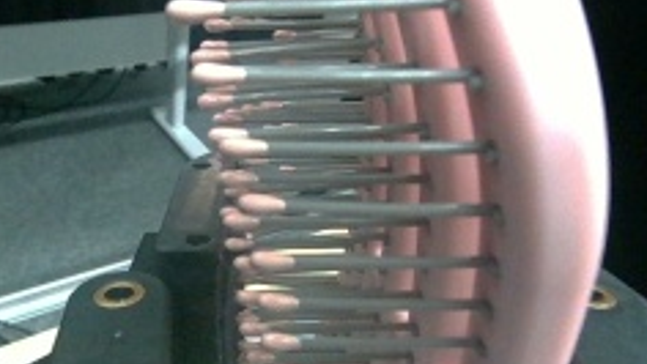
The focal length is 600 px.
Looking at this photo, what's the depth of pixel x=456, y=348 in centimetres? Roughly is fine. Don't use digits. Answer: seven centimetres
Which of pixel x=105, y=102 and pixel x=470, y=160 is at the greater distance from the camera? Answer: pixel x=105, y=102
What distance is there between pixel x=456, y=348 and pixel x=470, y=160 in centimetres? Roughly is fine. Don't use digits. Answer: two centimetres
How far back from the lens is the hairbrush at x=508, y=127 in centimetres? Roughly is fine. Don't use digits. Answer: six centimetres
